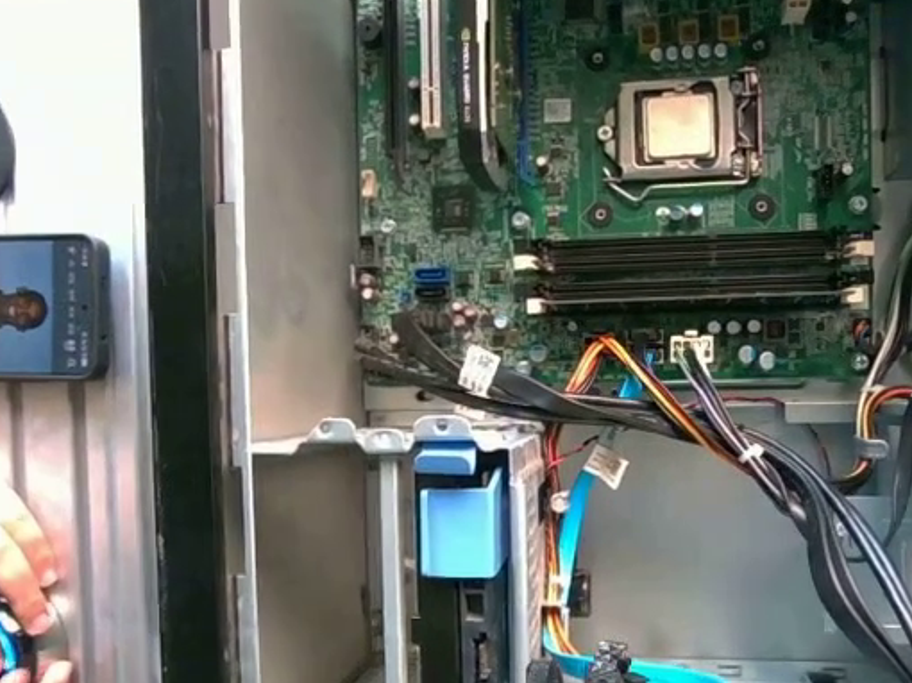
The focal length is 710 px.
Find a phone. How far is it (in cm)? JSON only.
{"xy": [33, 288], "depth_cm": 38.2}
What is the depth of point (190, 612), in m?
0.200
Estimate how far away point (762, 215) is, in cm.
32.8
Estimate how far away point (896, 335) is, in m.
0.318
